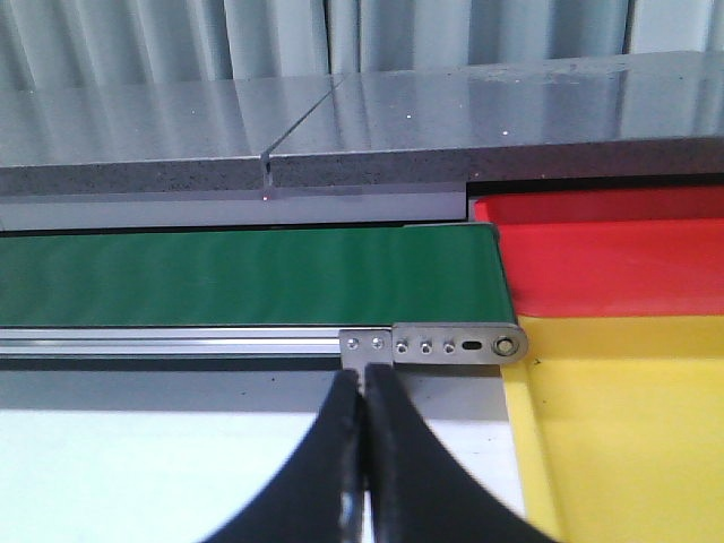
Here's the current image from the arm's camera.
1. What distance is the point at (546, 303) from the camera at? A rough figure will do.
around 47 centimeters
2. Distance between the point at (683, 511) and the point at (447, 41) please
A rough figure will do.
around 103 centimeters
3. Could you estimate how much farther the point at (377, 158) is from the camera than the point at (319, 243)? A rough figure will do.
around 14 centimeters
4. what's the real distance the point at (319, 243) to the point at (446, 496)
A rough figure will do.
around 40 centimeters
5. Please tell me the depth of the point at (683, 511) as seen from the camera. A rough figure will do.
around 29 centimeters
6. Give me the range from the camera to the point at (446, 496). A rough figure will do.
around 7 centimeters
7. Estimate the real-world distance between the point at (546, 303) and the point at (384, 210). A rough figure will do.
around 24 centimeters
